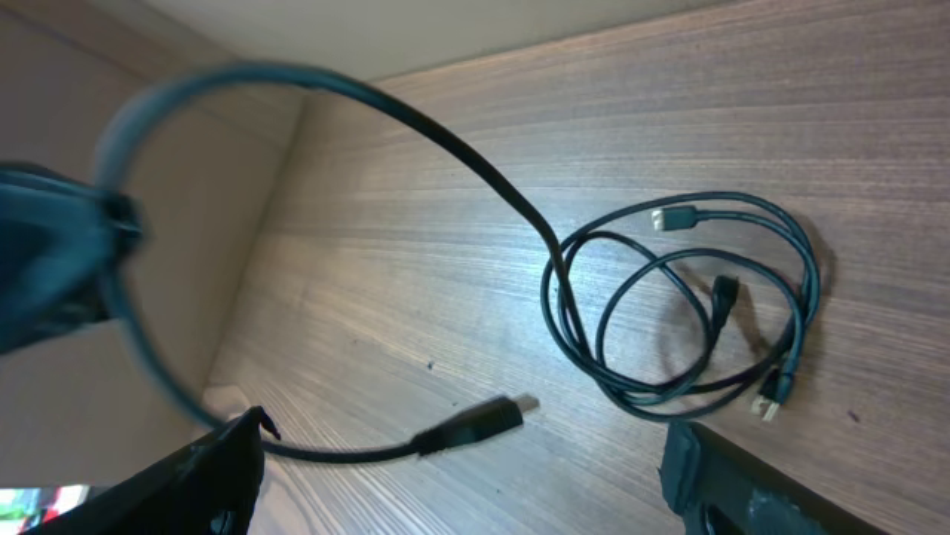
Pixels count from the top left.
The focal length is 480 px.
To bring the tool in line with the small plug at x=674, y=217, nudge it right.
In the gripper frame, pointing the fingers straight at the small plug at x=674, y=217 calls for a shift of 15.8 centimeters to the right and 5.0 centimeters down.
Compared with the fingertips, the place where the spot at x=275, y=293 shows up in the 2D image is higher.
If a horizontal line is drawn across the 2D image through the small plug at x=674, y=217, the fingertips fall below it.
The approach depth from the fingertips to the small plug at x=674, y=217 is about 28.7 centimeters.
